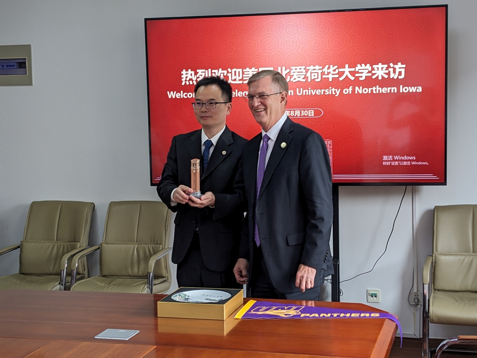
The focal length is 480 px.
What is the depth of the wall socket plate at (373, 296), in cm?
355.1
